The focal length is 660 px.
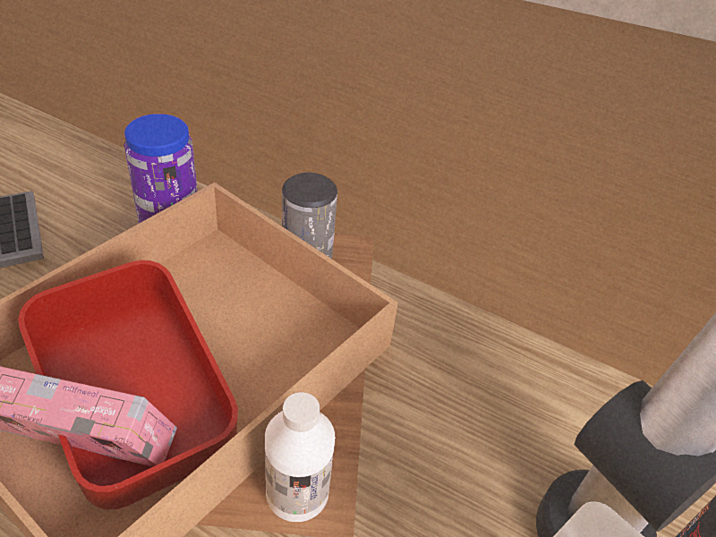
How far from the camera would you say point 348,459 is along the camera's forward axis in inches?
26.52

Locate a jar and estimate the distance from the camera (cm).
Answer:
(159, 163), 79.0 cm

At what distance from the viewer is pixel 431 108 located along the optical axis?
2407 mm

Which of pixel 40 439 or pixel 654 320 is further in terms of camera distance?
pixel 654 320

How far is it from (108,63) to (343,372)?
2135 millimetres

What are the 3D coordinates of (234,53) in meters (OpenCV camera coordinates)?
(-0.481, -0.835, 2.577)

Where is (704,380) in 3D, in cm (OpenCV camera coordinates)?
(24.4, 7.9, 46.8)

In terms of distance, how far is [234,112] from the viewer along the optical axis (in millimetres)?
2278

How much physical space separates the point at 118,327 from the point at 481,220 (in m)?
1.418

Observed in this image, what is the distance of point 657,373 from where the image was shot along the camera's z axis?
161.0 centimetres

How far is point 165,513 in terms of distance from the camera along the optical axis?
1.815 feet

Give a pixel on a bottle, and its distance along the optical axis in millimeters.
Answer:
[298, 459], 551 millimeters

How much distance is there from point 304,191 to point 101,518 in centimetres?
40.2

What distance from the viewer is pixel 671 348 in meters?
1.672

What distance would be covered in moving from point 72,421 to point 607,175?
1.999m

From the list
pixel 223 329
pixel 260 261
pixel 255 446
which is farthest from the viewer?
pixel 260 261

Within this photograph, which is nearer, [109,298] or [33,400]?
[33,400]

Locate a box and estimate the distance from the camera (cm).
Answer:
(83,417), 56.3 cm

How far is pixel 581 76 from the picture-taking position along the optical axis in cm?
268.8

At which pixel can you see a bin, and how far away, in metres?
(135, 355), 0.701 metres

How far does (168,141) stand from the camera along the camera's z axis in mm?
787
